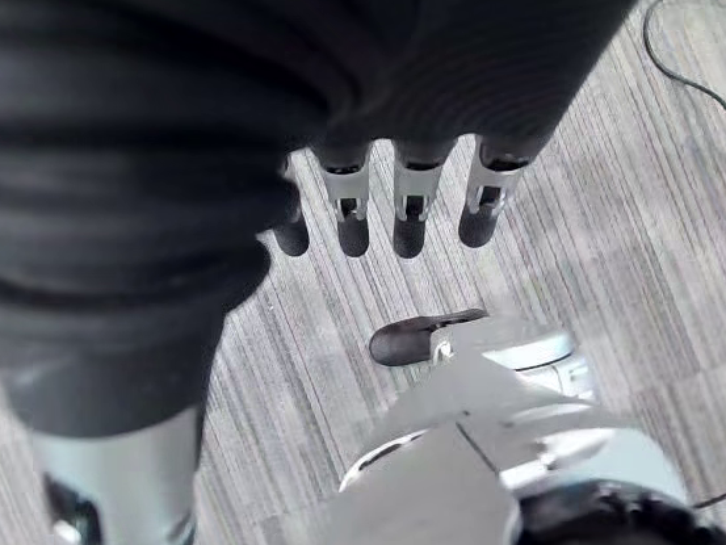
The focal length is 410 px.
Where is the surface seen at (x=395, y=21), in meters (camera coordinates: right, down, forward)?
(0.005, -0.040, 0.069)

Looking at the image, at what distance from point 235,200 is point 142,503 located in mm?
70

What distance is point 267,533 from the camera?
2.380ft

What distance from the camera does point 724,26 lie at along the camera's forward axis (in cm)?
64.3

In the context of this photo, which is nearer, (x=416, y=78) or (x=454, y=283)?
(x=416, y=78)

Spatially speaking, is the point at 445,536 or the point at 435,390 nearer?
the point at 445,536

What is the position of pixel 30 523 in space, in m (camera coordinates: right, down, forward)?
(-0.714, 0.539, 0.826)

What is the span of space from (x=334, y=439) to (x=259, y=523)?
0.232 meters

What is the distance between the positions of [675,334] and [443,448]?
2.117 feet

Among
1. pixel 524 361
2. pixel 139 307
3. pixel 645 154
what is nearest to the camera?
pixel 139 307

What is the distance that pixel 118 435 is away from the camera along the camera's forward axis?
72mm

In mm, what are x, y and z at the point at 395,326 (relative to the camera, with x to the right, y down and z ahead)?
(47, 78, 591)

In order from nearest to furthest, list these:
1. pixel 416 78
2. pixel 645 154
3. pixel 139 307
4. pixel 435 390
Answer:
pixel 139 307
pixel 416 78
pixel 435 390
pixel 645 154

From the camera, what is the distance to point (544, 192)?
0.633m

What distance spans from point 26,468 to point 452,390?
3.296 ft

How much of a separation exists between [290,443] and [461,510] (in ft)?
2.080

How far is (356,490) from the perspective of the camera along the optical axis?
15.4cm

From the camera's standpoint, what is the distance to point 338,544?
5.44 inches

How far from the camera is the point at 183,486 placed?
0.299 feet

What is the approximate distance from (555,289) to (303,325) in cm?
39.3

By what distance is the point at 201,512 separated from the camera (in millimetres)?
743

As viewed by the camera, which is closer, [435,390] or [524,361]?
[435,390]

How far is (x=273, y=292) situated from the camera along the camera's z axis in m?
0.664
